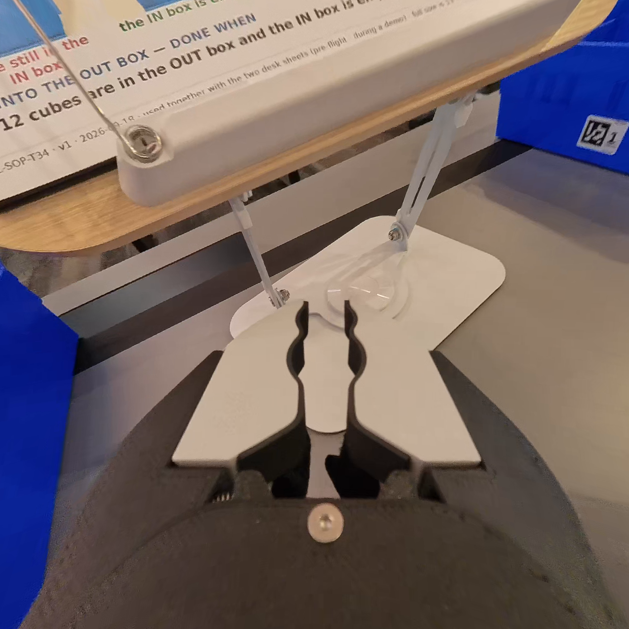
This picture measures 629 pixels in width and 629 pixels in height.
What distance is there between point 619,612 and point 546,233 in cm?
27.5

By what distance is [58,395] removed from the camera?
10.25 inches

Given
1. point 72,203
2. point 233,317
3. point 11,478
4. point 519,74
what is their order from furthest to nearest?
1. point 519,74
2. point 233,317
3. point 11,478
4. point 72,203

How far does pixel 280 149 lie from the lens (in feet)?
0.390

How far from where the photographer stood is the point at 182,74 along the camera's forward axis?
0.366 feet

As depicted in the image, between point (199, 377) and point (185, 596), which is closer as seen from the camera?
point (185, 596)

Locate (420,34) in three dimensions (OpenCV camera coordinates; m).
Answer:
(0.039, -0.101, 0.107)

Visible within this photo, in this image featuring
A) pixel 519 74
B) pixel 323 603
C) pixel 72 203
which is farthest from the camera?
pixel 519 74

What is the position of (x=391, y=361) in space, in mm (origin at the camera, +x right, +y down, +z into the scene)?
(24, 15, 88)

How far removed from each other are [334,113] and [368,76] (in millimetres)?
16

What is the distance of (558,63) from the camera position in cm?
30.1

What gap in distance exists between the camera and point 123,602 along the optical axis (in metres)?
0.040

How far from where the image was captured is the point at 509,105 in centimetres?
37.0

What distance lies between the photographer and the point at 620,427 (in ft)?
0.523

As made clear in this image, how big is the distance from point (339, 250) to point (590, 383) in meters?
0.238

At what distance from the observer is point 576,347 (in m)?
0.195

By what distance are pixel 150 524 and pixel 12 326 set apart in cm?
29.2

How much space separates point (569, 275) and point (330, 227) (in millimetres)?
242

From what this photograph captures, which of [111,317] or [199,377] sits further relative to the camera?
[111,317]

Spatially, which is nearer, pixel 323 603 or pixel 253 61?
pixel 323 603

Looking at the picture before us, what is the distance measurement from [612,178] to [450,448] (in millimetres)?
411

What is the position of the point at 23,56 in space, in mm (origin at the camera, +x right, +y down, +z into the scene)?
(-98, -87, 105)

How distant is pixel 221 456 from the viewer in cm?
6.3
